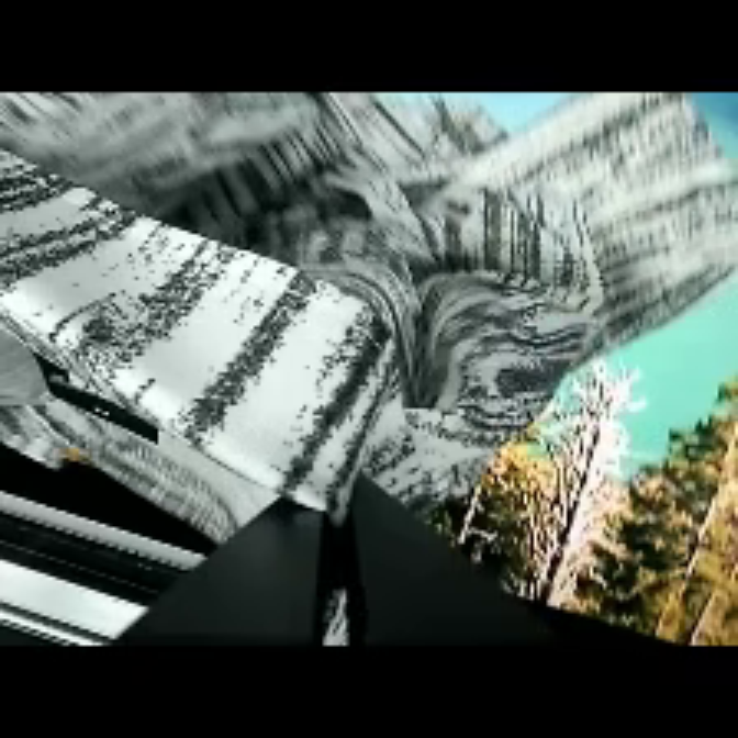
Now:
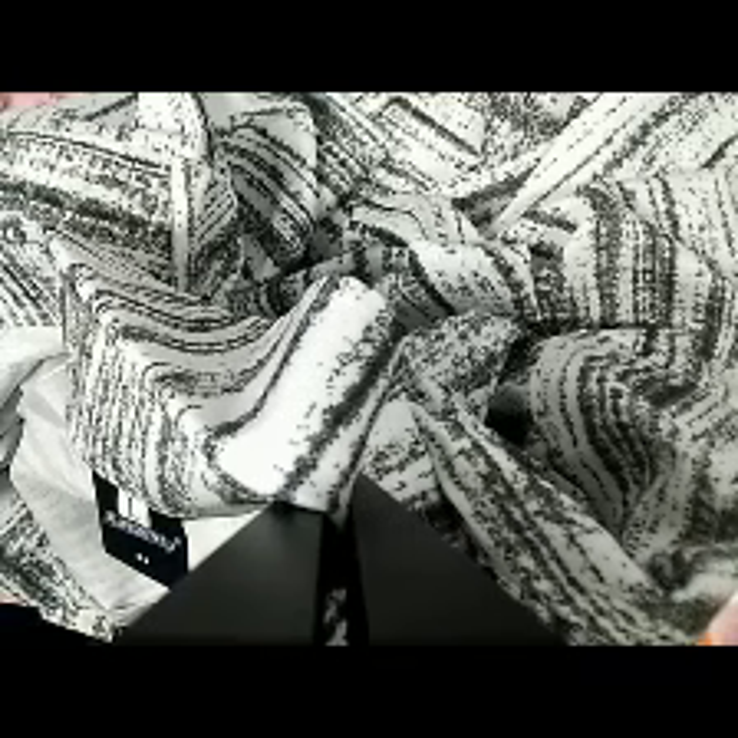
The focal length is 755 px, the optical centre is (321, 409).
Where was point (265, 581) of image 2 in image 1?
on the gripper
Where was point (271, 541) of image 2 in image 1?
on the gripper
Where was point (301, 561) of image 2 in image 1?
on the gripper
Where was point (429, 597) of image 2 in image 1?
on the gripper
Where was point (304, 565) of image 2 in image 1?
on the gripper
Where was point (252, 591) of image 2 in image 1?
on the gripper
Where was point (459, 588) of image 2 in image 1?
on the gripper
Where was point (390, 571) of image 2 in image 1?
on the gripper
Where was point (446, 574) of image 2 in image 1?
on the gripper
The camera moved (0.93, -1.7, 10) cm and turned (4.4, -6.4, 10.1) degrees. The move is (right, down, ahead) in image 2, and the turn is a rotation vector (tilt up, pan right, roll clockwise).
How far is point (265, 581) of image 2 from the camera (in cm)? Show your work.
In image 1: it moves with the camera, so can't triangulate
Depth by eye ≈ 10.7 cm
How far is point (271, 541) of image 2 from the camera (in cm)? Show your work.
In image 1: it moves with the camera, so can't triangulate
Depth by eye ≈ 12.0 cm
